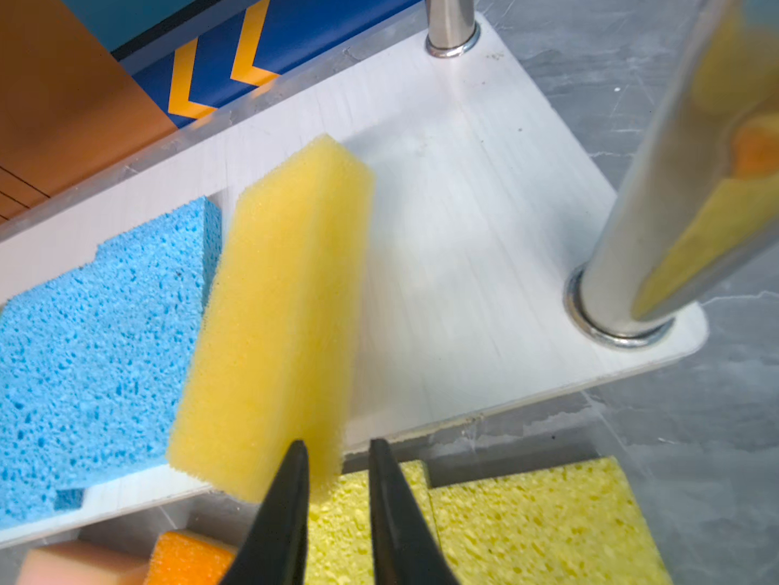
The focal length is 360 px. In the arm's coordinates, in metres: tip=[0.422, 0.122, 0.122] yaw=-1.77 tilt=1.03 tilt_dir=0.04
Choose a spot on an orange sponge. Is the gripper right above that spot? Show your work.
Orange sponge: pixel (190, 559)
Spot straight below the gripper: (346, 459)
Error right in the image: about -0.111 m
Error up in the image: about -0.038 m
Image right, in the arm's axes = (cos(yaw), sin(yaw)) = (cos(-1.77), sin(-1.77)) = (-0.198, -0.980)
Image up, in the arm's axes = (-sin(yaw), cos(yaw)) = (0.980, -0.198)
Move = error right * image right + error up * image up = -0.111 * (-0.198, -0.980) + (-0.038) * (0.980, -0.198) = (-0.015, 0.116) m
Goal = tip + move = (0.422, 0.122) + (-0.015, 0.116) = (0.407, 0.238) m
Length of the move = sqrt((-0.015)^2 + 0.116^2) = 0.117 m
Lined up (within 0.02 m)? 0.117 >= 0.02, so no
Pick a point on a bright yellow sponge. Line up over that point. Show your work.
Bright yellow sponge: pixel (315, 235)
Spot straight below the gripper: (346, 459)
Error right in the image: about -0.007 m
Error up in the image: about 0.065 m
Image right, in the arm's axes = (cos(yaw), sin(yaw)) = (cos(-1.77), sin(-1.77)) = (-0.198, -0.980)
Image up, in the arm's axes = (-sin(yaw), cos(yaw)) = (0.980, -0.198)
Move = error right * image right + error up * image up = -0.007 * (-0.198, -0.980) + 0.065 * (0.980, -0.198) = (0.065, -0.006) m
Goal = tip + move = (0.422, 0.122) + (0.065, -0.006) = (0.487, 0.116) m
Length of the move = sqrt(0.065^2 + (-0.006)^2) = 0.065 m
Lined up before moving (within 0.02 m)? 0.065 >= 0.02, so no
